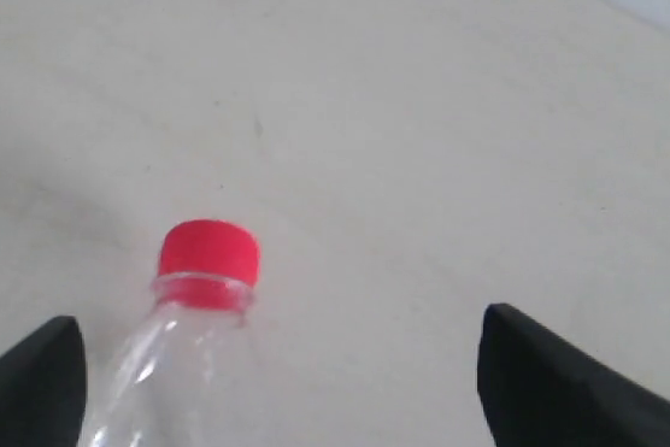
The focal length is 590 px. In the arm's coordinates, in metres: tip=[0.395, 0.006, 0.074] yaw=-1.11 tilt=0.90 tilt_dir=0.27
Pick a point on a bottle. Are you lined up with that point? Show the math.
Bottle: pixel (174, 411)
Going straight down, the gripper lands at: (209, 422)
Gap right in the image: about -0.012 m
Gap up in the image: about 0.003 m
Image right, in the arm's axes = (cos(yaw), sin(yaw)) = (cos(-1.11), sin(-1.11)) = (0.445, -0.896)
Image up, in the arm's axes = (-sin(yaw), cos(yaw)) = (0.896, 0.445)
Move = gap right * image right + gap up * image up = -0.012 * (0.445, -0.896) + 0.003 * (0.896, 0.445) = (-0.003, 0.012) m
Target = tip + move = (0.395, 0.006) + (-0.003, 0.012) = (0.392, 0.018) m
Distance to move = sqrt((-0.003)^2 + 0.012^2) = 0.012 m
Lined up (within 0.02 m)? 0.012 < 0.02, so yes
